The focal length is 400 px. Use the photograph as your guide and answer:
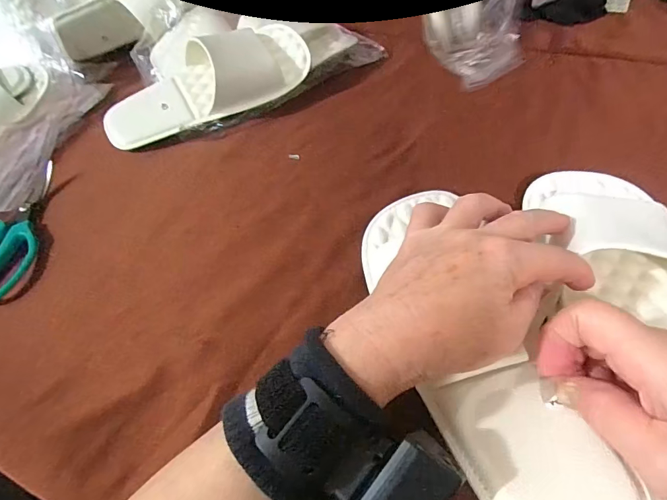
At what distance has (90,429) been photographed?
0.242 metres

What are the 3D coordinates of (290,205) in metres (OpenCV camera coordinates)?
(-0.039, -0.040, 0.354)

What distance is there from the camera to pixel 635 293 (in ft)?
0.859

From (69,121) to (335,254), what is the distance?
1.191ft

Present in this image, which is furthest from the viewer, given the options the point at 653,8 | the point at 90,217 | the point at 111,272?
the point at 653,8

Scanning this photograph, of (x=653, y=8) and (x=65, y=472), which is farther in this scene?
(x=653, y=8)

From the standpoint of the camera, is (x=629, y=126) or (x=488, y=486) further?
(x=629, y=126)

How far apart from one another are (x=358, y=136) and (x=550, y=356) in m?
0.284

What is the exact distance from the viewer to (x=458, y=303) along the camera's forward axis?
0.180m

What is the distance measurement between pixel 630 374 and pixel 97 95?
1.896ft

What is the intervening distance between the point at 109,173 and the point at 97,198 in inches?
1.46

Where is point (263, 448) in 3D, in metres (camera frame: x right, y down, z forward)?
(-0.029, 0.083, 0.165)

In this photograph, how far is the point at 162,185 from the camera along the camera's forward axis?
1.287ft

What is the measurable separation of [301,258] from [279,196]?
77 mm

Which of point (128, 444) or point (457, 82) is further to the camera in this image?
point (457, 82)

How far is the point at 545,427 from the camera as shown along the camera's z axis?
20.5 centimetres

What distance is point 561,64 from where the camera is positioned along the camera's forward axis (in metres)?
0.468

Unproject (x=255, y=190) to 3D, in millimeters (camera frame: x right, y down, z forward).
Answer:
(-73, -56, 373)

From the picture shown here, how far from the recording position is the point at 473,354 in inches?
7.15

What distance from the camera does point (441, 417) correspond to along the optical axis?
220mm

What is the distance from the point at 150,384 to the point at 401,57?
1.482 ft

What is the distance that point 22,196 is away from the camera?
0.376 m

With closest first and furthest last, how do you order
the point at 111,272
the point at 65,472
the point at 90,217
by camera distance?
the point at 65,472
the point at 111,272
the point at 90,217
